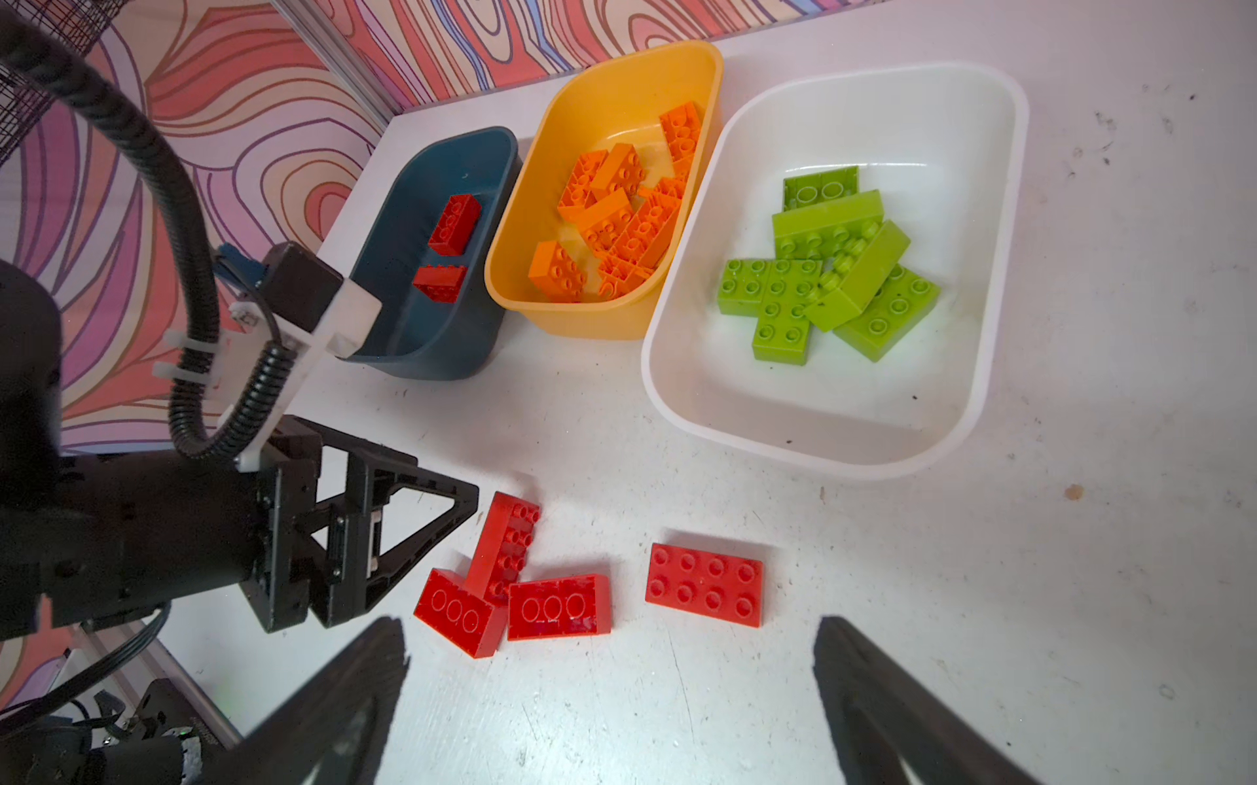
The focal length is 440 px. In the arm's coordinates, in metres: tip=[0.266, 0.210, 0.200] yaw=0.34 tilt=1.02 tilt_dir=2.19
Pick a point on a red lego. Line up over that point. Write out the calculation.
Red lego: pixel (709, 584)
Where the gripper would land: (736, 638)
Offset right in the image ≈ -0.008 m
Offset up in the image ≈ 0.025 m
Image right, in the arm's axes = (cos(yaw), sin(yaw)) = (cos(0.34), sin(0.34)) = (0.943, 0.333)
Image up, in the arm's axes = (-sin(yaw), cos(yaw)) = (-0.333, 0.943)
Move = offset right × image right + offset up × image up = -0.008 × (0.943, 0.333) + 0.025 × (-0.333, 0.943) = (-0.016, 0.021) m
New position = tip + move = (0.266, 0.210) + (-0.016, 0.021) = (0.250, 0.231) m
Length of the move = √((-0.016)² + 0.021²) = 0.026 m
Lined up to begin with (within 0.02 m)? 0.026 ≥ 0.02, so no
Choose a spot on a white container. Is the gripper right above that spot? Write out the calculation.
White container: pixel (844, 415)
Where the gripper would land: (736, 638)
Offset right in the image ≈ 0.081 m
Offset up in the image ≈ 0.110 m
Image right, in the arm's axes = (cos(yaw), sin(yaw)) = (cos(0.34), sin(0.34)) = (0.943, 0.333)
Image up, in the arm's axes = (-sin(yaw), cos(yaw)) = (-0.333, 0.943)
Move = offset right × image right + offset up × image up = 0.081 × (0.943, 0.333) + 0.110 × (-0.333, 0.943) = (0.040, 0.131) m
New position = tip + move = (0.266, 0.210) + (0.040, 0.131) = (0.306, 0.341) m
Length of the move = √(0.040² + 0.131²) = 0.137 m
Lined up (within 0.02 m)? 0.137 ≥ 0.02, so no
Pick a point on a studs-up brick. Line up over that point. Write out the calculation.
Studs-up brick: pixel (452, 609)
Where the gripper would land: (736, 638)
Offset right in the image ≈ -0.186 m
Offset up in the image ≈ 0.018 m
Image right, in the arm's axes = (cos(yaw), sin(yaw)) = (cos(0.34), sin(0.34)) = (0.943, 0.333)
Image up, in the arm's axes = (-sin(yaw), cos(yaw)) = (-0.333, 0.943)
Move = offset right × image right + offset up × image up = -0.186 × (0.943, 0.333) + 0.018 × (-0.333, 0.943) = (-0.181, -0.045) m
New position = tip + move = (0.266, 0.210) + (-0.181, -0.045) = (0.085, 0.165) m
Length of the move = √((-0.181)² + (-0.045)²) = 0.187 m
Lined up to begin with (within 0.02 m)? 0.187 ≥ 0.02, so no
